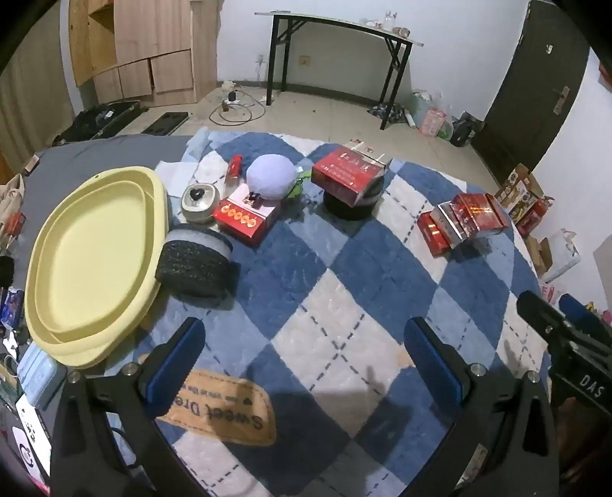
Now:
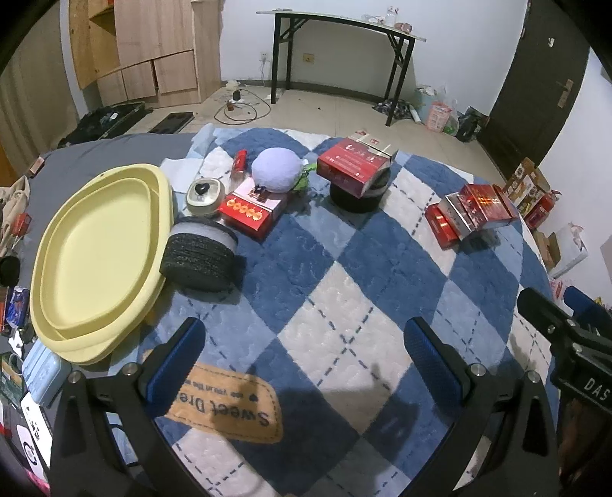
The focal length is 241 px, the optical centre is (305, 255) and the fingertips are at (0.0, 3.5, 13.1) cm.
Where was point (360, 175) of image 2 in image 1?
[354, 185]
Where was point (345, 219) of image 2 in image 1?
[338, 227]
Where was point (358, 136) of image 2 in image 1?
[353, 144]
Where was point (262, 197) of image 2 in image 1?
[257, 204]
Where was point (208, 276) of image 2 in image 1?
[203, 283]
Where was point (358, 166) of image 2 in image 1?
[352, 175]
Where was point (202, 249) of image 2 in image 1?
[197, 256]
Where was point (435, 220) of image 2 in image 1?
[427, 228]
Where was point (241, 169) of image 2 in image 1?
[236, 175]
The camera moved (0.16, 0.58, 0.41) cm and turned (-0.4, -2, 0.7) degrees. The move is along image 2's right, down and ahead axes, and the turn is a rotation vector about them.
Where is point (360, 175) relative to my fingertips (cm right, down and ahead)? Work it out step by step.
Same point in image 1: (354, 185)
Lens distortion: small
Without the rotation = (354, 185) rotated by (0.4, 2, -0.7) degrees = (362, 182)
Parallax in y = 182 - 175 = 7 px, too small to triangulate
Depth by eye ≈ 21.8 cm
Right of the camera ≈ 5.3 cm
Down from the camera ≈ -7.7 cm
Offset = (right, down, depth) - fingertips = (5.3, -7.7, 21.8) - (0.0, 3.5, 13.1) = (5.3, -11.2, 8.7) cm
Between the fingers? no
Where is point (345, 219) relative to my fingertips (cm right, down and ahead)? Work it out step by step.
Same point in image 1: (338, 227)
Lens distortion: small
Without the rotation = (338, 227) rotated by (0.4, 2, -0.7) degrees = (346, 225)
Parallax in y = 225 - 219 = 6 px, too small to triangulate
Depth by eye ≈ 27.4 cm
Right of the camera ≈ 4.7 cm
Down from the camera ≈ -4.2 cm
Offset = (right, down, depth) - fingertips = (4.7, -4.2, 27.4) - (0.0, 3.5, 13.1) = (4.7, -7.7, 14.3) cm
Between the fingers? no
